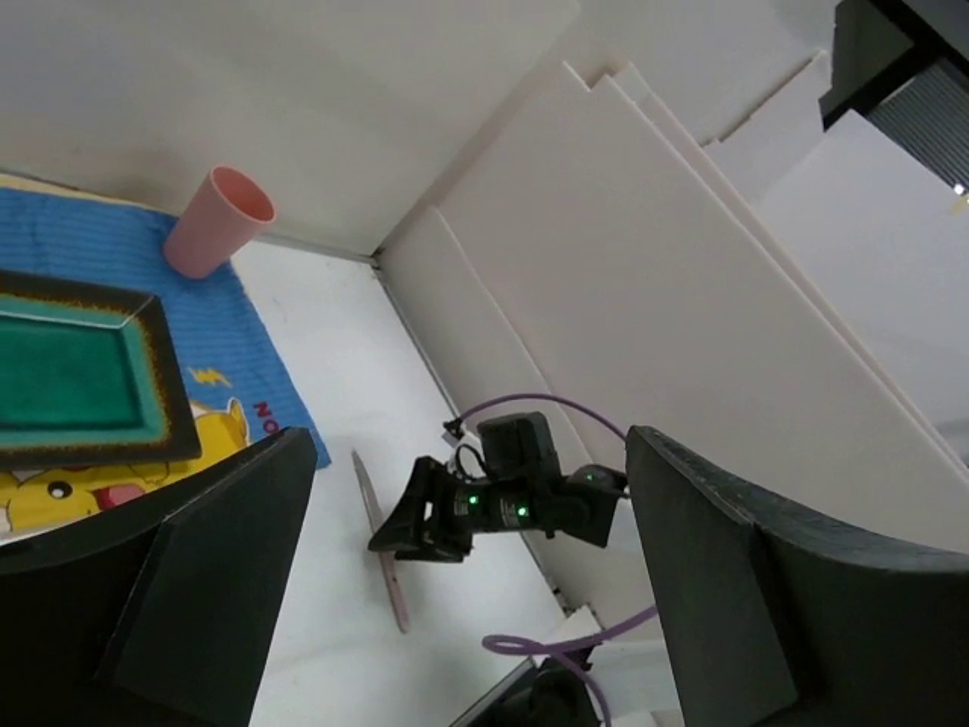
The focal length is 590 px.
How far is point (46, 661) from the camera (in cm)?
6.2
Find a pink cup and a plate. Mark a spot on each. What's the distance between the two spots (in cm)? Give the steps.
Pink cup: at (230, 211), depth: about 66.5 cm
Plate: at (93, 390), depth: about 54.4 cm
Difference across the image: about 21.2 cm
Depth difference = 66.5 - 54.4 = 12.1 cm
Total distance = sqrt(difference across the image^2 + depth difference^2) = sqrt(21.2^2 + 12.1^2) = 24.4 cm
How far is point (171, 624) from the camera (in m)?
0.084
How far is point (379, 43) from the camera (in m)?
0.755
